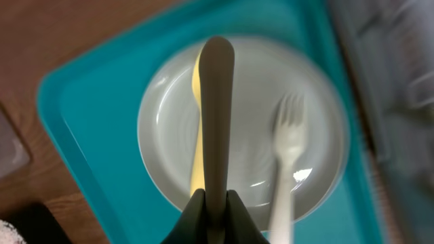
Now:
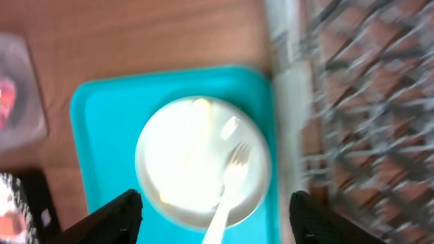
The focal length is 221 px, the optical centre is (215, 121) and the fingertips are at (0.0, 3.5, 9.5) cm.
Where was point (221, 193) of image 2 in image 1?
[274, 172]
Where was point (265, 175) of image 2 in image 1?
[338, 128]
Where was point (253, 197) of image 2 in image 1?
[326, 167]
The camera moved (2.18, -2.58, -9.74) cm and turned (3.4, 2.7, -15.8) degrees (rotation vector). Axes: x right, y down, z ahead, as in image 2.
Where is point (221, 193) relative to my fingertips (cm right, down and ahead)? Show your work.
In image 1: (274, 172)
Lens distortion: small
With the camera's turn undone = (274, 172) rotated by (-3.4, -2.7, 15.8) degrees = (246, 198)
Parallax in x = 246 - 221 = 25 px
Pixels from centre = 246 - 215 = 31 px
Depth = (focal length · move right - pixels from centre · move ahead) / parallax = (221 · 2.18 - 31 · (-9.74)) / 25 = (481.78 - (-301.94)) / 25 = 783.72 / 25 = 31.3 cm
Right of the camera = (x - centre x) · depth / focal length = (221 - 215) · 31.3 / 221 = 0.8 cm
Down from the camera = (y - centre y) · depth / focal length = (193 - 121) · 31.3 / 221 = 10.2 cm
From the fingertips = (right, down, depth) - fingertips = (0.8, 10.2, 31.3) - (0.0, 3.5, 9.5) = (0.8, 6.7, 21.8) cm
Is that point where the fingertips would close? no
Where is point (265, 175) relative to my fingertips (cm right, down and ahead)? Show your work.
In image 1: (338, 128)
Lens distortion: small
With the camera's turn undone = (338, 128) rotated by (-3.4, -2.7, 15.8) degrees = (318, 172)
Parallax in x = 318 - 265 = 53 px
Pixels from centre = 318 - 215 = 103 px
Depth = (focal length · move right - pixels from centre · move ahead) / parallax = (221 · 2.18 - 103 · (-9.74)) / 53 = (481.78 - (-1003.22)) / 53 = 1485 / 53 = 28.0 cm
Right of the camera = (x - centre x) · depth / focal length = (265 - 215) · 28.0 / 221 = 6.3 cm
Down from the camera = (y - centre y) · depth / focal length = (175 - 121) · 28.0 / 221 = 6.8 cm
From the fingertips = (right, down, depth) - fingertips = (6.3, 6.8, 28.0) - (0.0, 3.5, 9.5) = (6.3, 3.3, 18.5) cm
Is that point where the fingertips would close? no
